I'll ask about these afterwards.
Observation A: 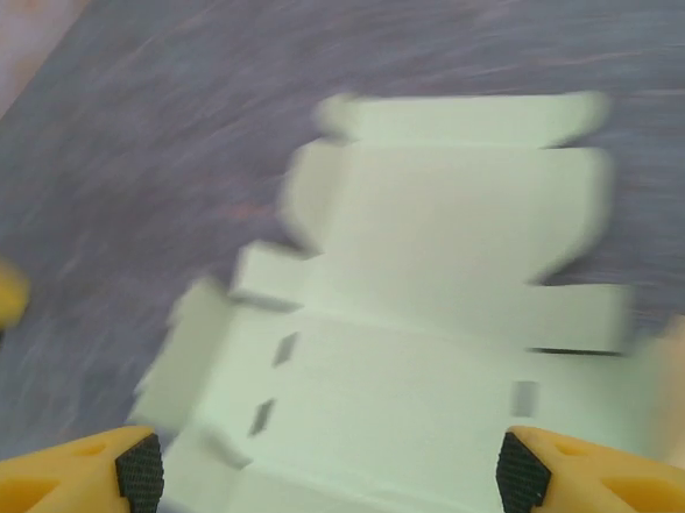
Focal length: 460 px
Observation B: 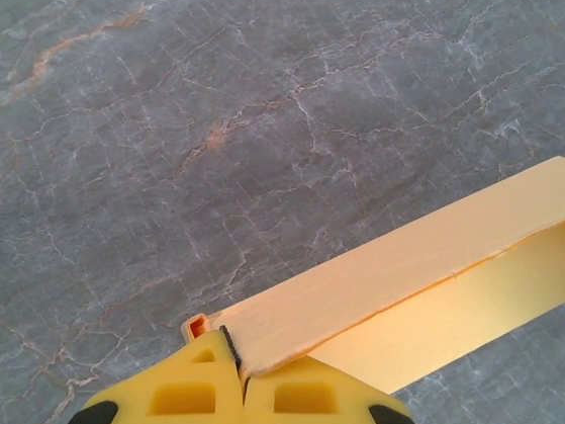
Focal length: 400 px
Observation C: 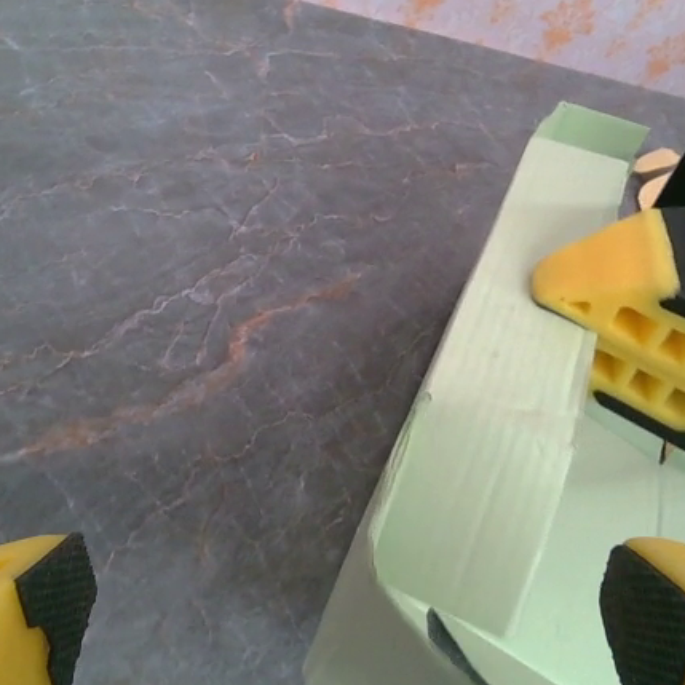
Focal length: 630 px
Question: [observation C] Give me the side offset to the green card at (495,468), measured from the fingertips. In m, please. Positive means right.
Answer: 0.034

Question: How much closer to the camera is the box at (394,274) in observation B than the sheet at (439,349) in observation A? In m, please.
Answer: 0.176

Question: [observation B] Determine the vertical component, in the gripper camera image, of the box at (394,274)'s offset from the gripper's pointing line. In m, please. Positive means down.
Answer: -0.017

